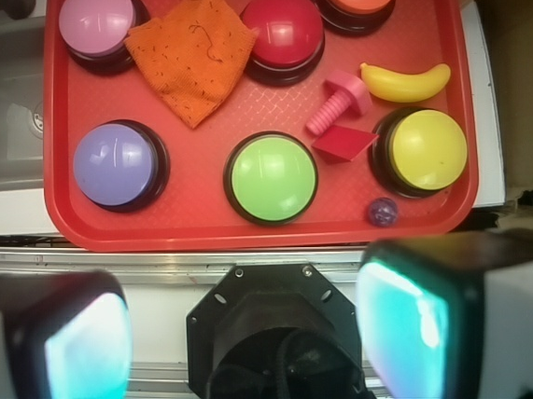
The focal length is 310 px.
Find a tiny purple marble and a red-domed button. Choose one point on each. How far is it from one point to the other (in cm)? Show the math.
Tiny purple marble: pixel (383, 212), depth ≈ 27.5 cm
Red-domed button: pixel (283, 29), depth ≈ 25.6 cm
Offset across the image ≈ 18.2 cm
Depth offset = 27.5 - 25.6 = 1.9 cm
Total distance = √(offset across the image² + depth offset²) = √(18.2² + 1.9²) = 18.3 cm
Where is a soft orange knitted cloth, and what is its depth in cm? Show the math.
Location: (194, 51)
Opposite edges: (151, 88), (238, 15)
Size in the image = √((238 - 151)² + (88 - 15)²) = 114 px
Actual size ≈ 10.0 cm
Depth = focal length × actual size / size in the image = 310 × 10.0 / 114 = 27.2 cm
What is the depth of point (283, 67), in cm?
27.1
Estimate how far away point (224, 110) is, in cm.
29.3
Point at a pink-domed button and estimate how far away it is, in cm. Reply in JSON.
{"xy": [98, 18], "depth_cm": 26.2}
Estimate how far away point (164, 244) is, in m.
0.275
